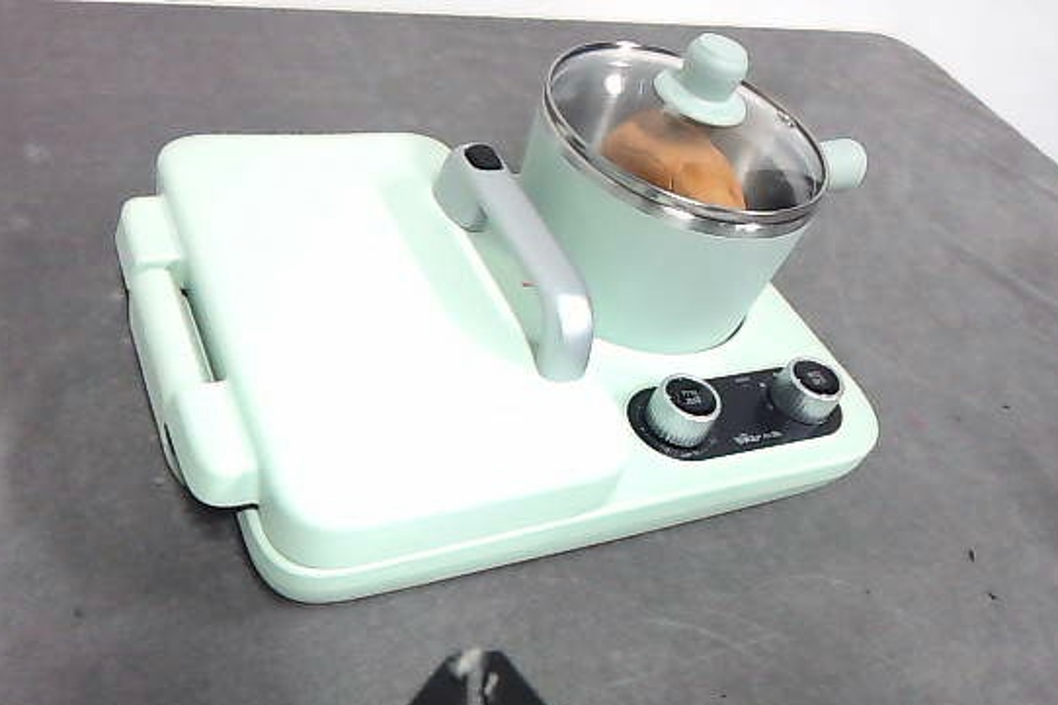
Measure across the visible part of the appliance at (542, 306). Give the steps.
True size ≈ 31.7 cm
Opposite edges: (150, 395), (788, 251)
Size in the image = √((788 − 150)² + (395 − 251)²) = 654 px
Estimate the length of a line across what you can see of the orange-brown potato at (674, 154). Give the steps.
True size ≈ 6.9 cm
Opposite edges: (614, 131), (736, 179)
Size in the image = √((736 − 614)² + (179 − 131)²) = 131 px
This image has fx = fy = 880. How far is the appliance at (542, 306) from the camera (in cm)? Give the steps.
Distance = focal length × true size / size in the image = 880 × 31.7 / 654 = 42.7 cm
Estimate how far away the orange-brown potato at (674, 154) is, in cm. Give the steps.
Distance = focal length × true size / size in the image = 880 × 6.9 / 131 = 46.4 cm
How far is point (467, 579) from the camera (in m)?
0.431
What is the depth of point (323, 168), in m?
0.462
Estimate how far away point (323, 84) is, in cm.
67.6
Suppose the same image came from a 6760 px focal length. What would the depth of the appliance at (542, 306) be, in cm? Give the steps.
Distance = focal length × true size / size in the image = 6760 × 31.7 / 654 = 327.7 cm
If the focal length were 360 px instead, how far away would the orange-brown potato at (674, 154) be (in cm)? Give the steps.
Distance = focal length × true size / size in the image = 360 × 6.9 / 131 = 19.0 cm
